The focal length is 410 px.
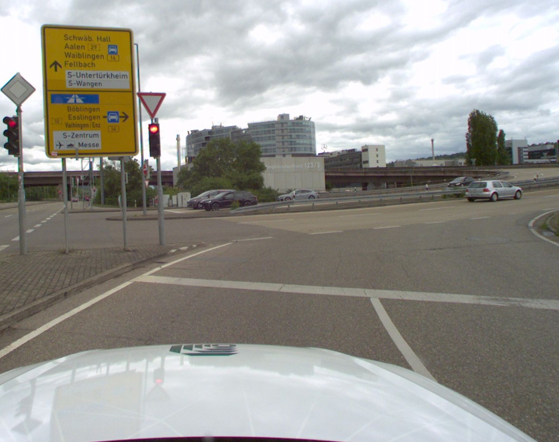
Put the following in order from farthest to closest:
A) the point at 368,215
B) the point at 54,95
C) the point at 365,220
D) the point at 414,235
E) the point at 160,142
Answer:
the point at 368,215 → the point at 365,220 → the point at 414,235 → the point at 160,142 → the point at 54,95

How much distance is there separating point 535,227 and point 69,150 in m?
15.4

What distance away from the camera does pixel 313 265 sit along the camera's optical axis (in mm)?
8401

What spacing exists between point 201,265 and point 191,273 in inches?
34.6

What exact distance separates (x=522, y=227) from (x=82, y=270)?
1494 cm

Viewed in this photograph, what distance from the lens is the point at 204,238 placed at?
44.3ft

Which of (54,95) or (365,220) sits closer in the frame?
(54,95)

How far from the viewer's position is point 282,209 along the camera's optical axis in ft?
91.5

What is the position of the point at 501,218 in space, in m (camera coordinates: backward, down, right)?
(-19.80, -0.22, 9.17)

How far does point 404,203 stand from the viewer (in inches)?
1253

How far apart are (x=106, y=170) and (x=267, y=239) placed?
5405 centimetres

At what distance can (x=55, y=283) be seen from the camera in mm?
5812

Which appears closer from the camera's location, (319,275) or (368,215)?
(319,275)

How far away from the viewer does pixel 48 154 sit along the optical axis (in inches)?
351

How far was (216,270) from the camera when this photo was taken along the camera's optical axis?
7.69 metres

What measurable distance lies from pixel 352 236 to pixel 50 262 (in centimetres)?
910

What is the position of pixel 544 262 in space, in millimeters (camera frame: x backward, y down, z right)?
(-9144, 738, 4932)

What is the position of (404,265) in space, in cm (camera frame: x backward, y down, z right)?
(-869, 82, 231)

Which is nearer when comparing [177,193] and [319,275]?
[319,275]

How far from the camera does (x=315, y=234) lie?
14470 millimetres

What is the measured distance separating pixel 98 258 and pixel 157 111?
14.9 feet

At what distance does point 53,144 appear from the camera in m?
8.89

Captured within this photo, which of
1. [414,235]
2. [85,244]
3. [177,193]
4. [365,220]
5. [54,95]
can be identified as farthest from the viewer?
[177,193]
